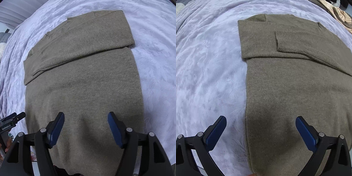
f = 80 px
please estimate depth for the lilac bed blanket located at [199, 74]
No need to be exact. 181 millimeters
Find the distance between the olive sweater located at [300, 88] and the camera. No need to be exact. 165 millimeters
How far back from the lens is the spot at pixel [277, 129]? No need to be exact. 152 millimeters
